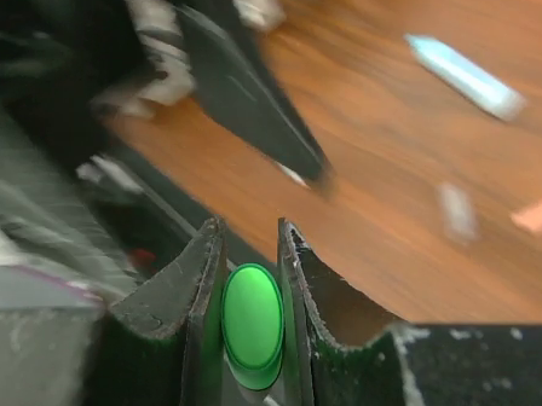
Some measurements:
How far is the light blue pen from me, looking through this camera?
14.2 inches

How long is the light blue pen, measured along its longest visible side?
4.5 inches

Estimate how far from the lens the green cap is.
4.5 inches

